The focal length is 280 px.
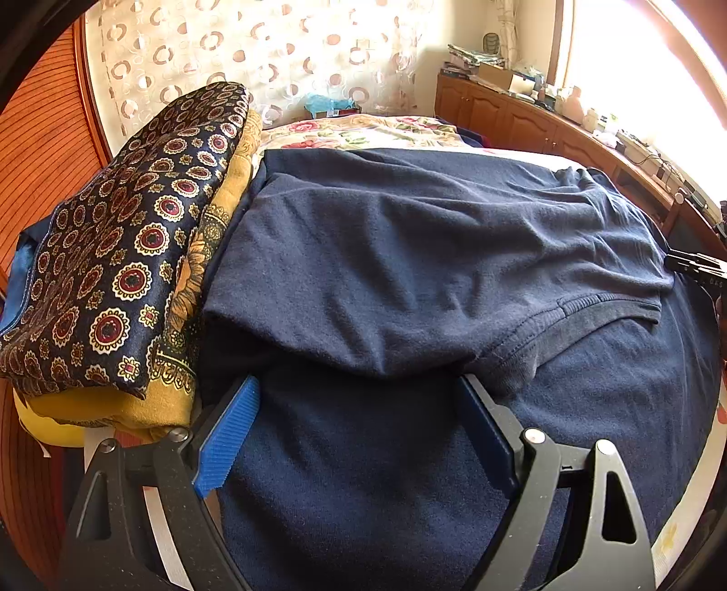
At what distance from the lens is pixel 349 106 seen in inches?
55.97

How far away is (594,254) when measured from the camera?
0.157m

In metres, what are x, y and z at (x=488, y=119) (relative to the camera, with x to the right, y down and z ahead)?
(0.789, -1.111, 1.272)

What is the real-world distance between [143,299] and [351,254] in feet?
0.323

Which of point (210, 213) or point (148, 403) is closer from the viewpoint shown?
point (148, 403)

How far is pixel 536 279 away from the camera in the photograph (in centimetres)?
13.8

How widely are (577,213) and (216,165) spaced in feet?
0.916

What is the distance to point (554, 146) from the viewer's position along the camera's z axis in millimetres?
948

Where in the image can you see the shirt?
(431, 254)

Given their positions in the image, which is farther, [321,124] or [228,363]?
[321,124]

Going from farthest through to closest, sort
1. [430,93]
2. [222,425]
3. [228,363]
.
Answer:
[430,93]
[228,363]
[222,425]

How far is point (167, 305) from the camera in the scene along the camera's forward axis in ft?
0.322

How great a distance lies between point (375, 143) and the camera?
0.883 m

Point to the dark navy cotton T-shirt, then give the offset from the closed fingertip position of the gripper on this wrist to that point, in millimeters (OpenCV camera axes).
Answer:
(409, 254), offset (27, -61, 11)

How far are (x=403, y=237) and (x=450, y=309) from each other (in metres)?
0.049

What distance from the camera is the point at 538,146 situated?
1036 mm

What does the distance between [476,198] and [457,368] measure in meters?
0.129

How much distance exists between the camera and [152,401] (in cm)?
8.1

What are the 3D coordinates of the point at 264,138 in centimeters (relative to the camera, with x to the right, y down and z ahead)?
(-36.1, -65.5, 92.1)
